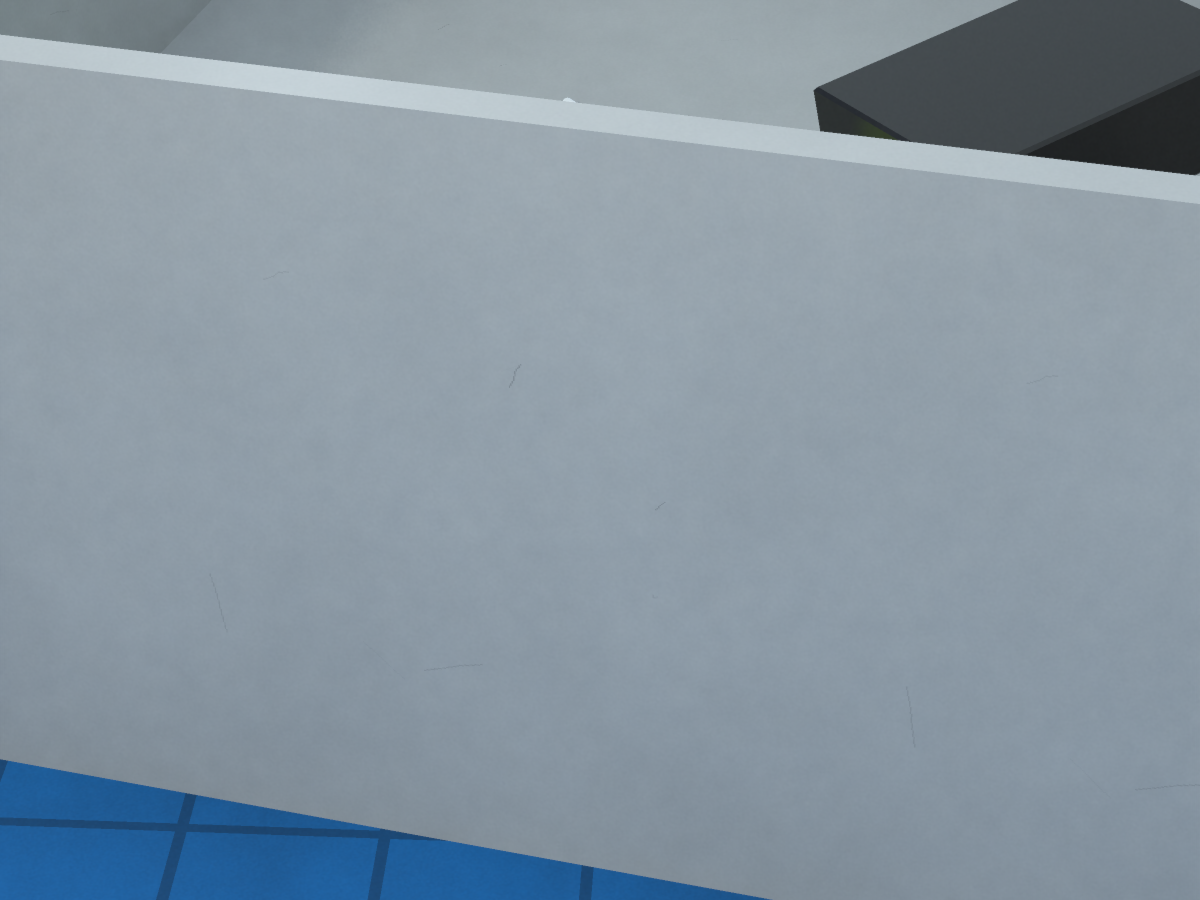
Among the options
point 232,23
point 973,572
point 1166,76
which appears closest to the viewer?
point 973,572

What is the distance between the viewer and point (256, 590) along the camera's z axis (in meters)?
0.53

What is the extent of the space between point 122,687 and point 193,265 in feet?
0.36

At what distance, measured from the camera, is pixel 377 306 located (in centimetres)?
49.0

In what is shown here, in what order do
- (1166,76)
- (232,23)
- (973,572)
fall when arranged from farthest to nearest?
(232,23)
(1166,76)
(973,572)

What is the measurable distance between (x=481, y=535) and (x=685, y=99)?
36.7 cm

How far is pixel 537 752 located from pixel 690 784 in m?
0.03

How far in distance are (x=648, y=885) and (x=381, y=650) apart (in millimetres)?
74

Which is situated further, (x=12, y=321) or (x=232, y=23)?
(x=232, y=23)

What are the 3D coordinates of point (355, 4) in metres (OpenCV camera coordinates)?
(-0.085, -0.154, 0.914)

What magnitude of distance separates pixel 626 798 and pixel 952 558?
9.4cm

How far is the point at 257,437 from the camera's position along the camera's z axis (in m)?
0.51

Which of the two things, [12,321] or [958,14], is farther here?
[958,14]

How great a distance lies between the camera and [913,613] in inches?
19.49

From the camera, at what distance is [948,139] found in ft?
1.79

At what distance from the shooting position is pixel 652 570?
0.51m

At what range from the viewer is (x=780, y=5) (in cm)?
91.4

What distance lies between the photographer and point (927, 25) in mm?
900

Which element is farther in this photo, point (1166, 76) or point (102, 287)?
point (1166, 76)

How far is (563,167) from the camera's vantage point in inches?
18.25

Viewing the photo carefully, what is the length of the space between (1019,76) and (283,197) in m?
0.17

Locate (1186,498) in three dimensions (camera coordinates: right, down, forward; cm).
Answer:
(10.4, 0.9, 46.6)

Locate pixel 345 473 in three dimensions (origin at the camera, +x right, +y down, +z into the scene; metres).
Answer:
(-0.049, 0.005, 0.512)
